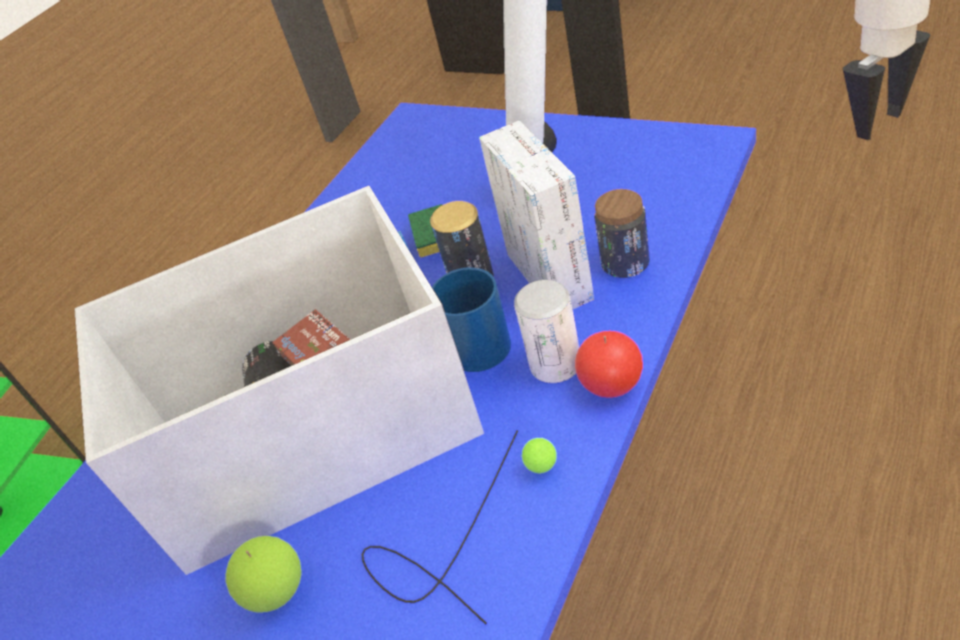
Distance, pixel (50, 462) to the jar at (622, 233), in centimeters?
Approx. 200.3 cm.
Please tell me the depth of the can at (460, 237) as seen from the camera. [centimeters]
Approx. 114.3 cm.
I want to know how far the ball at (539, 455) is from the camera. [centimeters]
Approx. 95.0 cm.
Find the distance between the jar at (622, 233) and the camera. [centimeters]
Approx. 111.3 cm.
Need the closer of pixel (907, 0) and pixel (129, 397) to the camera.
Pixel (907, 0).
